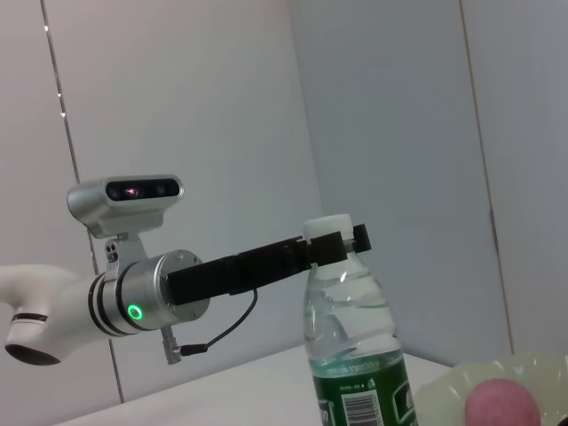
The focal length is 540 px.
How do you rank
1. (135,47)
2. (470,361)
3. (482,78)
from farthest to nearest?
(135,47)
(470,361)
(482,78)

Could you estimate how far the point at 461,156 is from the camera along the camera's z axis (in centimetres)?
63.5

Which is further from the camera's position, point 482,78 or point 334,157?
point 334,157

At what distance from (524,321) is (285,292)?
0.426 meters

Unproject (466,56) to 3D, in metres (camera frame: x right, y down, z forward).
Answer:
(0.198, -0.177, 0.607)

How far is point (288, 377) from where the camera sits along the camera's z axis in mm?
782

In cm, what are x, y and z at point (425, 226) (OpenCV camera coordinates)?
(18.0, 1.7, 71.6)

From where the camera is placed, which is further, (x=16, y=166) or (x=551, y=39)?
(x=16, y=166)

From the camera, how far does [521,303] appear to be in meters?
0.593

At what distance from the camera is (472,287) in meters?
0.657

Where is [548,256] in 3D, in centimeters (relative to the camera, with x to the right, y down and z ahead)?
(26.3, 4.3, 55.2)

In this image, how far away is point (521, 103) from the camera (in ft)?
1.807

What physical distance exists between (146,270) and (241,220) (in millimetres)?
500

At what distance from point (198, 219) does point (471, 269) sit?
0.422 meters

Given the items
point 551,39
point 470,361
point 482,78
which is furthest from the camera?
point 470,361

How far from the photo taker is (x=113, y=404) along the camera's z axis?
0.789m

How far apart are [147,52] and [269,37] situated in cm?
21.6

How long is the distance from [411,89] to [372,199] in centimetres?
18.7

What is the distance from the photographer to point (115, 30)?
81.1 centimetres

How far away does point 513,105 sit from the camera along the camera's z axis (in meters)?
0.559

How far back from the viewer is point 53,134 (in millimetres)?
763

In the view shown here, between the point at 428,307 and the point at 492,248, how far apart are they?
0.159 metres

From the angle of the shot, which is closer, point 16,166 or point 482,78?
point 482,78
